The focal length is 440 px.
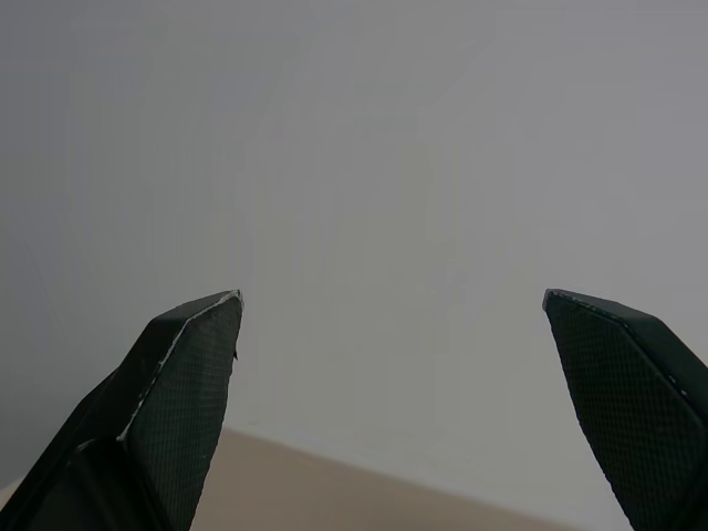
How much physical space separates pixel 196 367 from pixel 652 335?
76 mm

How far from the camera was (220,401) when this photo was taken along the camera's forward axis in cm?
8.7

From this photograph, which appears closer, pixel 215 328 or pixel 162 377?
pixel 162 377

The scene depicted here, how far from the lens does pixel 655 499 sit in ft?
0.215

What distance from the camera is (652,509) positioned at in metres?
0.066

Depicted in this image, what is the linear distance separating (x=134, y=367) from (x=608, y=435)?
0.263ft

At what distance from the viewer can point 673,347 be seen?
2.66 inches

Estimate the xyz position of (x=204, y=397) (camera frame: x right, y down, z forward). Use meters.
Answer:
(-0.027, 0.024, 0.078)

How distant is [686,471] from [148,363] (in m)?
0.077

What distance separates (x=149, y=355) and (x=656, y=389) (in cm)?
7.6

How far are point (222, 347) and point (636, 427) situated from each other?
0.076m

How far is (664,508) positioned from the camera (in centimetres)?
6.4

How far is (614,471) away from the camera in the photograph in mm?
75

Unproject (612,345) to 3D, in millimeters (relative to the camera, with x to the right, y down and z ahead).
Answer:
(45, 14, 76)

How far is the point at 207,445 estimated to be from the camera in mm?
79

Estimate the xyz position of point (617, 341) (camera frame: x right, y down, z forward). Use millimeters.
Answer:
(45, 13, 74)

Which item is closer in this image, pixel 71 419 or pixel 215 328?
pixel 71 419

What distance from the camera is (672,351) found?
0.067 metres

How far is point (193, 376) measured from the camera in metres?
0.074
